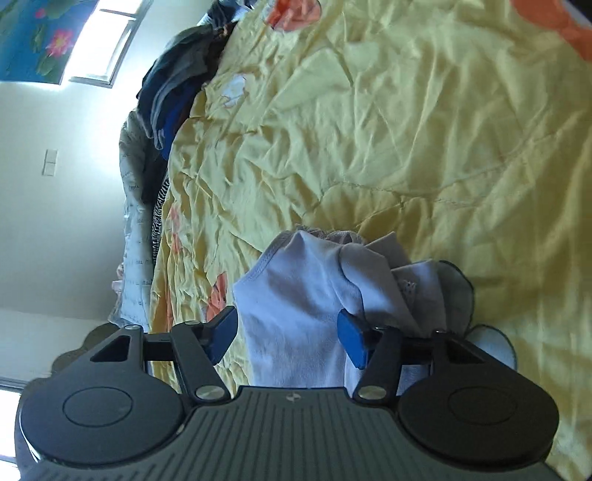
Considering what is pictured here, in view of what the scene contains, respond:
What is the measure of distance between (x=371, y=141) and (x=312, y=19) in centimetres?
17.9

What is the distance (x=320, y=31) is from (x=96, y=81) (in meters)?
1.872

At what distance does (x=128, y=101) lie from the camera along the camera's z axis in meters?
1.391

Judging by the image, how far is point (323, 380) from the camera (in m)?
0.142

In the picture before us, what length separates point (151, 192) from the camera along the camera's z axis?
30.94 inches

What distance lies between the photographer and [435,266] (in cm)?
11.6

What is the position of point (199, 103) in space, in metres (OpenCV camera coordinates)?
(-0.171, -0.263, 0.432)

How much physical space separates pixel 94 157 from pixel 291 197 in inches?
73.14

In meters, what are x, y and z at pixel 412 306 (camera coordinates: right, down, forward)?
(0.048, 0.023, 0.101)

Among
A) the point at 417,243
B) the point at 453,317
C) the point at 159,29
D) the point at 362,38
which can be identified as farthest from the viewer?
the point at 159,29

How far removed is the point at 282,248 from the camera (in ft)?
0.507

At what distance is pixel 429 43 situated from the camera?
0.386 feet

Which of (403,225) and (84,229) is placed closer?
(403,225)

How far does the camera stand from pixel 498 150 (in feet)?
0.308

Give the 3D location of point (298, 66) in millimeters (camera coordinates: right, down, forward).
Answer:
(5, -171, 218)

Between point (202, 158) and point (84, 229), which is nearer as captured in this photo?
point (202, 158)

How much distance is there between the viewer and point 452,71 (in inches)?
4.28

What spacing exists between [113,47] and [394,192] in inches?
82.05

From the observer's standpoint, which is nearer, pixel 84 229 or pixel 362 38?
pixel 362 38

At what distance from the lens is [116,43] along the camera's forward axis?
116.2cm

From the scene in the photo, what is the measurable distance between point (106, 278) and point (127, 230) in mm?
1050

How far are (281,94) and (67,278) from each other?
2.158m

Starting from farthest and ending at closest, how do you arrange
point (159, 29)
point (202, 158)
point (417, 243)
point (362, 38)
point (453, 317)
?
point (159, 29)
point (202, 158)
point (362, 38)
point (417, 243)
point (453, 317)
